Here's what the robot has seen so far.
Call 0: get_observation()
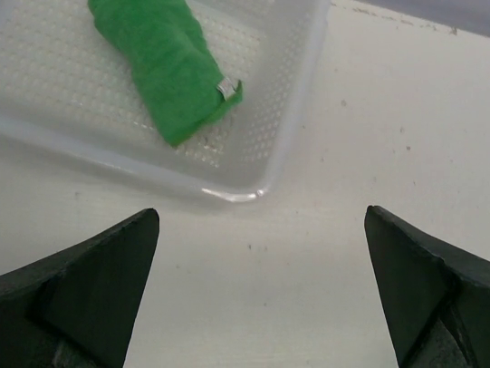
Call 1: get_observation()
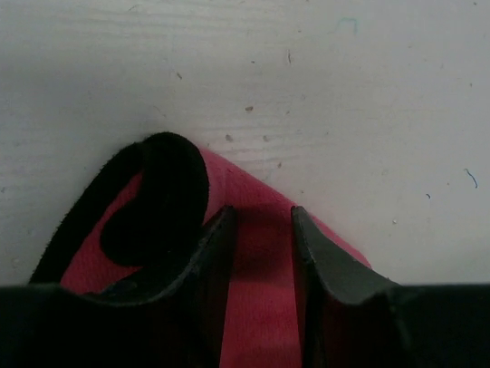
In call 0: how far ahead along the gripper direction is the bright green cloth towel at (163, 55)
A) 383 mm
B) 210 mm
B

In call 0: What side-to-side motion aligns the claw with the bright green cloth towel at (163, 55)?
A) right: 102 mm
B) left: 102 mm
B

